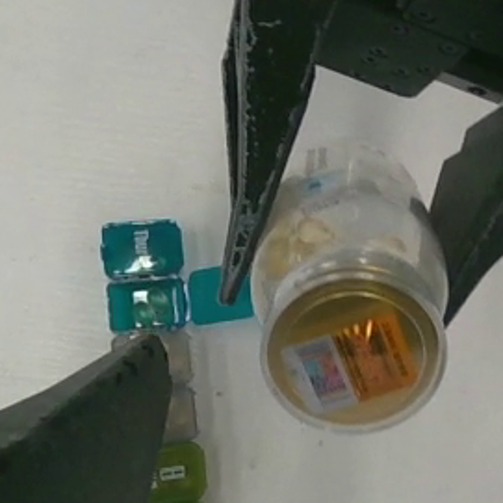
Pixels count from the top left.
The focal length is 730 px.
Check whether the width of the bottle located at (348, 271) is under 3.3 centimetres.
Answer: nope
